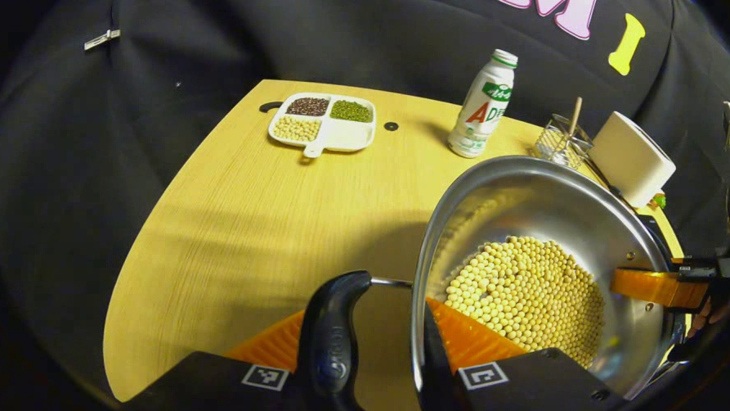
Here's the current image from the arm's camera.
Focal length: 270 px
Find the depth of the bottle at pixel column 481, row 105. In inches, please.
Somewhere near 13.0 inches.

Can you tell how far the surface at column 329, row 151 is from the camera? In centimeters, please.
The surface at column 329, row 151 sits about 36.3 centimeters away.

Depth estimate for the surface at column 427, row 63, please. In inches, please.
The surface at column 427, row 63 sits about 20.0 inches away.

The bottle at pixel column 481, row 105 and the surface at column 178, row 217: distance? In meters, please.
I'd say 0.434 meters.

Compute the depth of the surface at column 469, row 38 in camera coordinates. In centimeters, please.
Somewhere near 44.5 centimeters.

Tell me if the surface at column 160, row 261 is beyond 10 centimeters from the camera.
yes

